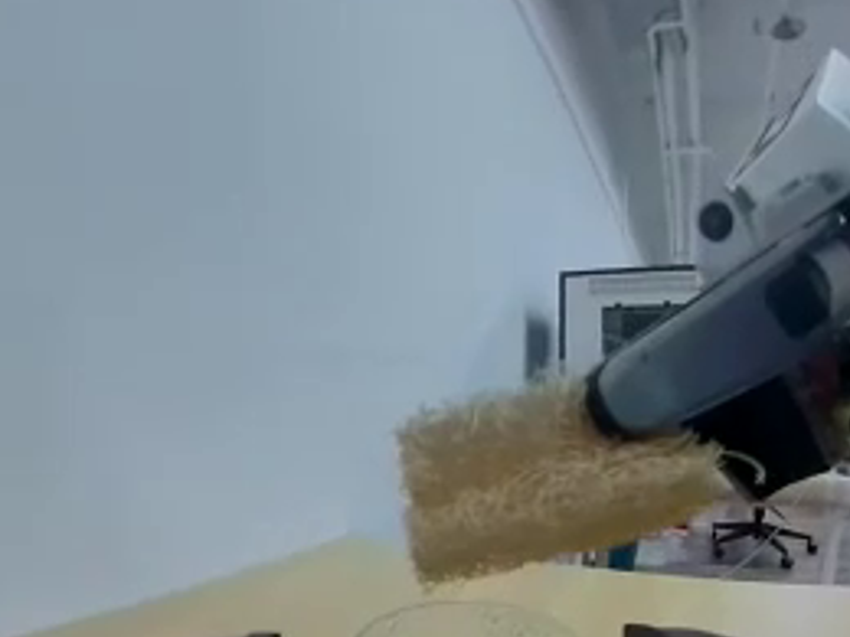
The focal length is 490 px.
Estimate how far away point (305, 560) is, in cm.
54.2
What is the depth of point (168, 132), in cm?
39.6
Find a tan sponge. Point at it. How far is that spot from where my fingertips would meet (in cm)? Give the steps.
Where the fingertips would meet: pixel (483, 617), depth ≈ 11.0 cm
Tan sponge: pixel (518, 481), depth ≈ 13.4 cm
Ahead = object depth − fingertip depth = 13.4 − 11.0 = 2.4 cm
Right of the fingertips ≈ 1.1 cm
Down from the fingertips ≈ -2.8 cm
Total distance = √(ahead² + right² + down²) = √(2.4² + 1.1² + (-2.8)²) = 3.8 cm
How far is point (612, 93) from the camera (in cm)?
285.4
